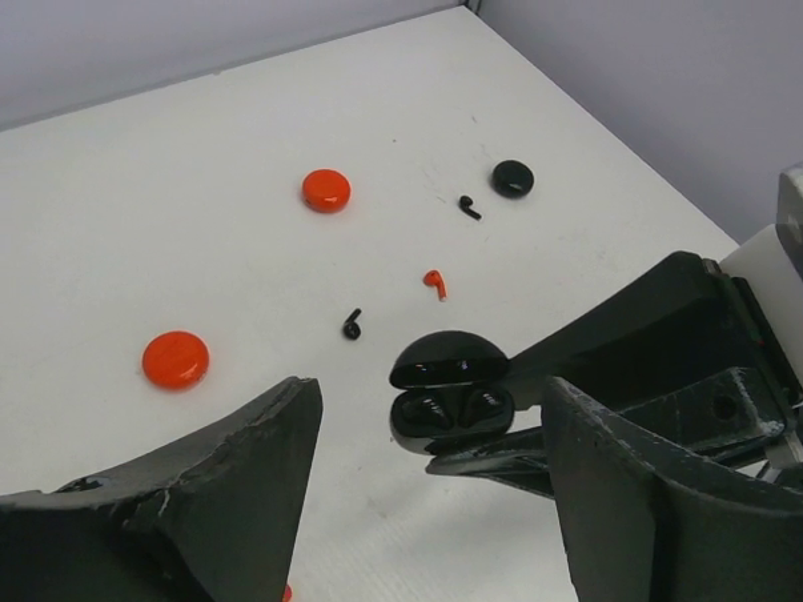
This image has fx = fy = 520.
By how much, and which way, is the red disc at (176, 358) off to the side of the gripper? 20.0 cm to the left
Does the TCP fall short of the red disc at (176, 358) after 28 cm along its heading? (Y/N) N
